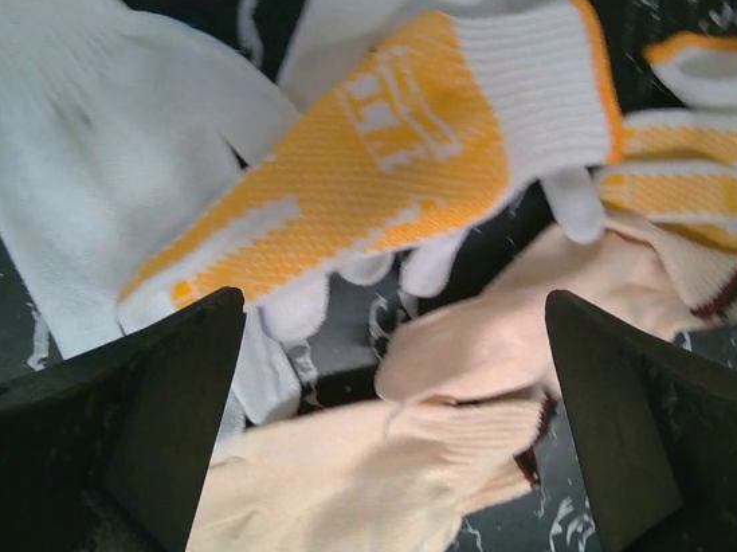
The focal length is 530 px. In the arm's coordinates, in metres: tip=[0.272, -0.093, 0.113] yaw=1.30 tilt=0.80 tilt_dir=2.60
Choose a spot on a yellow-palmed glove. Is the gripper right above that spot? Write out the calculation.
Yellow-palmed glove: at (733, 172)
Going straight down, the gripper lands at: (340, 252)
Gap right in the image: about 0.184 m
Gap up in the image: about 0.037 m
Image right, in the arm's axes = (cos(yaw), sin(yaw)) = (cos(1.30), sin(1.30)) = (0.267, 0.964)
Image up, in the arm's axes = (-sin(yaw), cos(yaw)) = (-0.964, 0.267)
Move = gap right * image right + gap up * image up = 0.184 * (0.267, 0.964) + 0.037 * (-0.964, 0.267) = (0.013, 0.187) m
Target = tip + move = (0.272, -0.093) + (0.013, 0.187) = (0.285, 0.094) m
Length of the move = sqrt(0.013^2 + 0.187^2) = 0.187 m
Lined up (within 0.02 m)? 0.187 >= 0.02, so no
